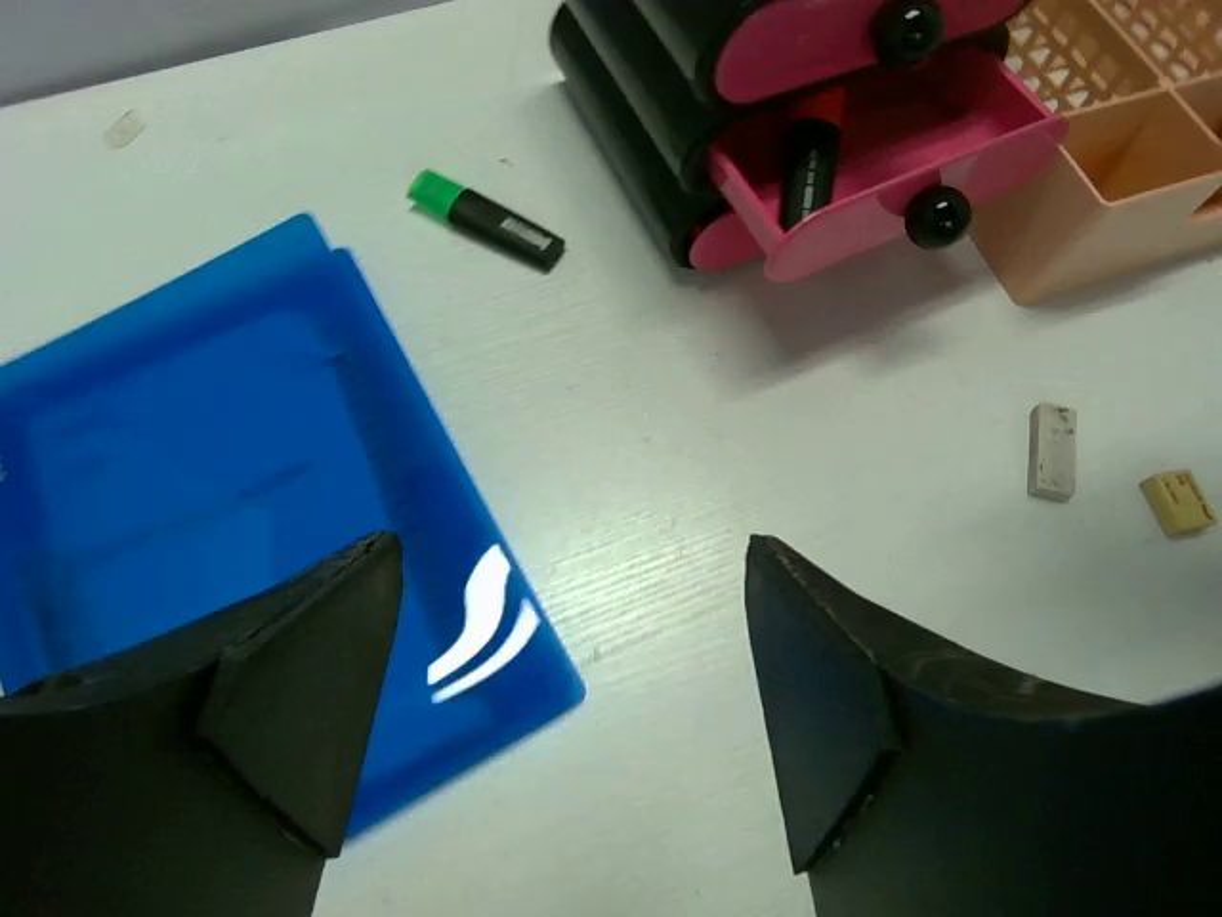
Does the small grey eraser block at (1054, 425) measure less than 50 millimeters from side to side? Write 1 for yes and 0 for no. 1
Range to the green cap at (434, 191)? Answer in mm. Use a full sentence. In camera coordinates, the green cap at (434, 191) has a depth of 472 millimeters.
From the camera, how far is the small grey eraser block at (1054, 425)? Answer in mm. Use a full sentence. Looking through the camera, the small grey eraser block at (1054, 425) is about 414 millimeters away.
